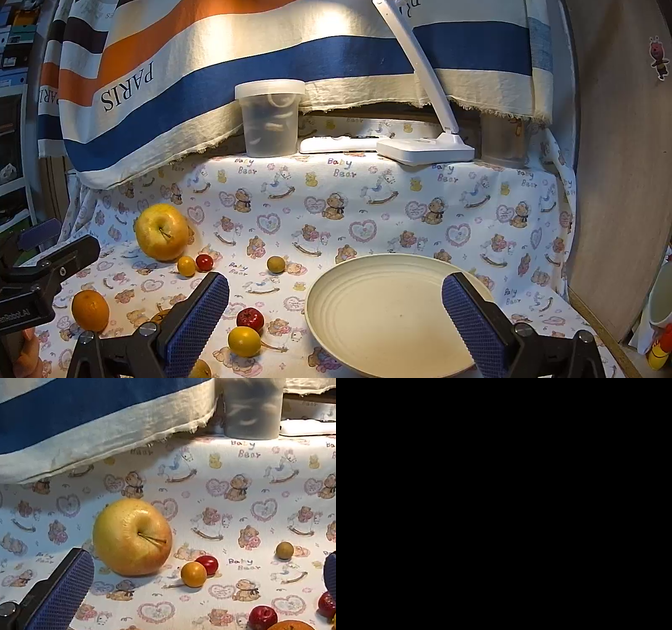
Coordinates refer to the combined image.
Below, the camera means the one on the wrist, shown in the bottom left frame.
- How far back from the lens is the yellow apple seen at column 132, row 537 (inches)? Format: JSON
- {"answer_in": 10.5}
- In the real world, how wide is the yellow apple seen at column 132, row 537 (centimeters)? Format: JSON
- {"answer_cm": 8.9}
